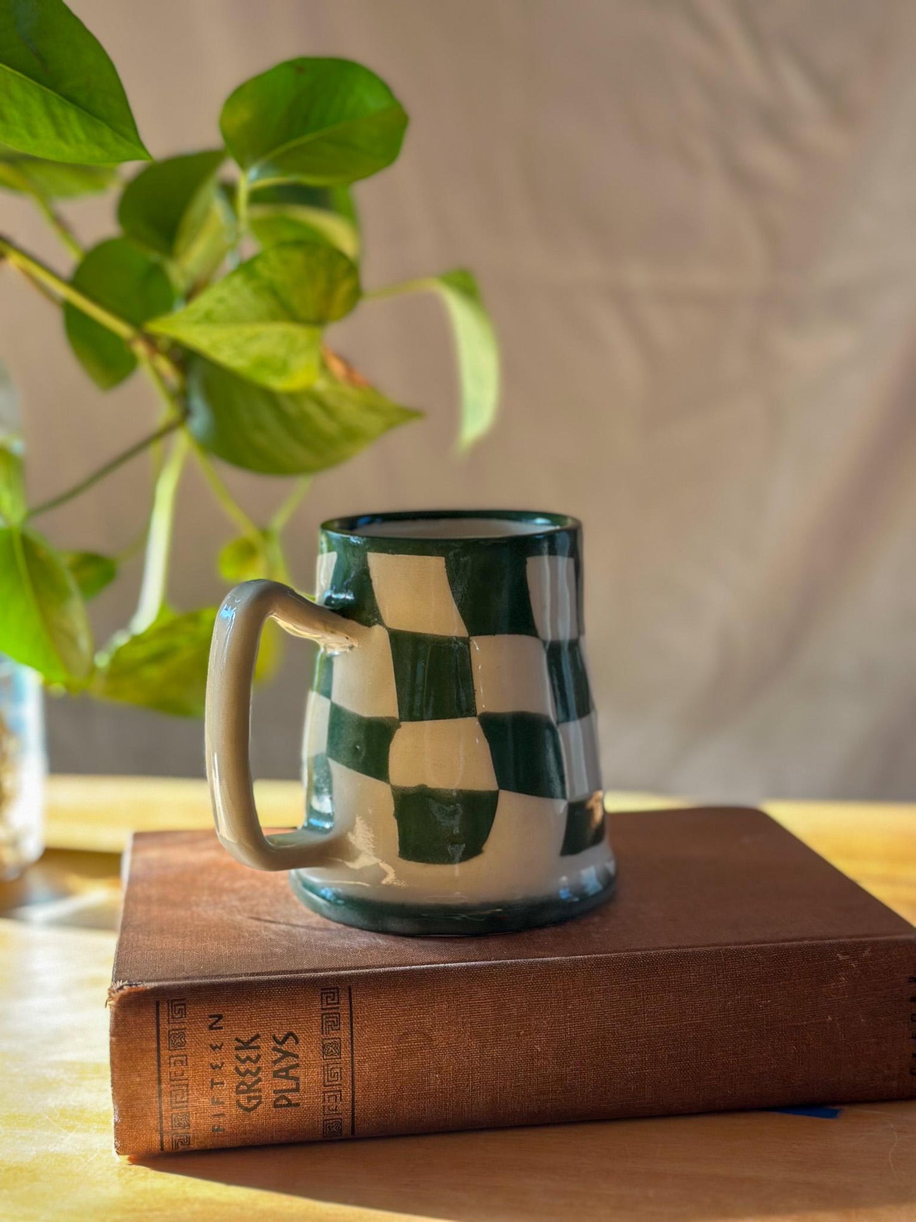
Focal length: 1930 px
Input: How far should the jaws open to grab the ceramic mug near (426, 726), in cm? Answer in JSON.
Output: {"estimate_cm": 11.2}
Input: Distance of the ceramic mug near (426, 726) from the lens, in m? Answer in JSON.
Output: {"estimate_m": 0.511}
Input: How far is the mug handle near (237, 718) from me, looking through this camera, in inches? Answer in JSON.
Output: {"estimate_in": 19.7}
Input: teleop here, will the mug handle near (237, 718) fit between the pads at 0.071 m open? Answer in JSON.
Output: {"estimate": true}
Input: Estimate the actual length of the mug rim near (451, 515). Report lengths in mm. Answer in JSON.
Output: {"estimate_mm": 76}
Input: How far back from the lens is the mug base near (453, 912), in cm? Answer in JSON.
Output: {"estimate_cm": 51.3}
